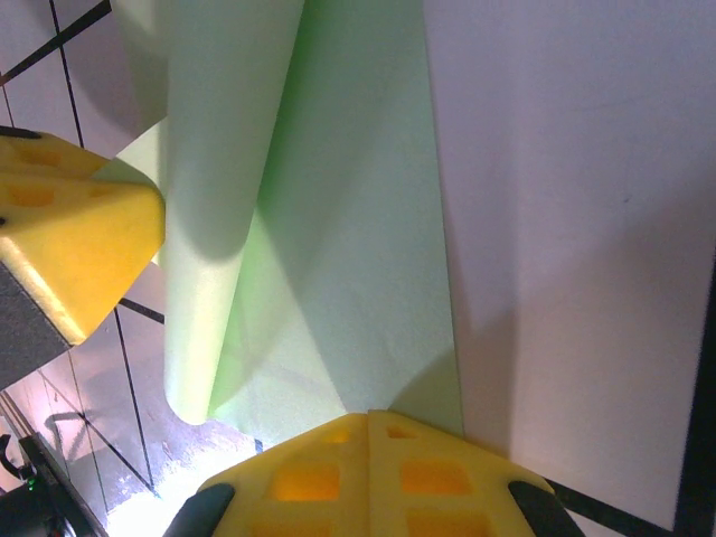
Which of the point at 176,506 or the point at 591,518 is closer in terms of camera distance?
the point at 591,518

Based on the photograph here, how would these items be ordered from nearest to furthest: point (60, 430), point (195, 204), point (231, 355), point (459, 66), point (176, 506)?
1. point (459, 66)
2. point (195, 204)
3. point (231, 355)
4. point (176, 506)
5. point (60, 430)

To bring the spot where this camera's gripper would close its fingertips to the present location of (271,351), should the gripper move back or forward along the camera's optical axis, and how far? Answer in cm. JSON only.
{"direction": "forward", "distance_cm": 2.0}

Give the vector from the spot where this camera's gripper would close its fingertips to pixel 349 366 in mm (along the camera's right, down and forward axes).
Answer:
(-4, -15, 1)

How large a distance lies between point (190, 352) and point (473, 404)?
78 millimetres

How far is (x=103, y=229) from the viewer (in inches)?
4.04

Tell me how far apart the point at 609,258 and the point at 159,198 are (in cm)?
10.4

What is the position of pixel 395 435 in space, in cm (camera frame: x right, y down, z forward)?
(0.7, 2.9, 8.0)

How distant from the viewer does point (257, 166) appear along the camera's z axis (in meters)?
0.090

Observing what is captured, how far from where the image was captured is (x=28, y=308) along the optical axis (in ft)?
0.313

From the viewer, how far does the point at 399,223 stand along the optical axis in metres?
0.077

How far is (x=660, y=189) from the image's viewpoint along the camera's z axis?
0.166 feet

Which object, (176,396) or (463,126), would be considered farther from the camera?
(176,396)

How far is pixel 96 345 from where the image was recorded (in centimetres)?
22.2

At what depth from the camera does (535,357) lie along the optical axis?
0.216 feet

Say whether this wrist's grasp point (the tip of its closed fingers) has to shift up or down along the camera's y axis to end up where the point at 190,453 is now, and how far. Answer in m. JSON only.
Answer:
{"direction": "down", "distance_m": 0.035}

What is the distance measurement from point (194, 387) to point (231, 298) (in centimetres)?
3.5

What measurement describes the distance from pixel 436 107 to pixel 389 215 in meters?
0.020

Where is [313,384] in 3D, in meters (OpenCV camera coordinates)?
(-0.010, 0.026, 0.104)

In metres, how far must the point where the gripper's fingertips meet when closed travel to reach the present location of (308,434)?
0.018

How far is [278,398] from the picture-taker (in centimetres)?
11.7

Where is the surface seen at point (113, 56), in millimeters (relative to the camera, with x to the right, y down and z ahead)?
(-76, -67, 136)

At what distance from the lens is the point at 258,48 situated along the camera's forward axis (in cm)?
7.4

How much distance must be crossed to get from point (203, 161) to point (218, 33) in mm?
24

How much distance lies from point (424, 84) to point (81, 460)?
1.213ft

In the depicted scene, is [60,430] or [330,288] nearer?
[330,288]

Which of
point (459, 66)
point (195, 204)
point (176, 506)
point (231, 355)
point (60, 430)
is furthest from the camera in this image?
point (60, 430)
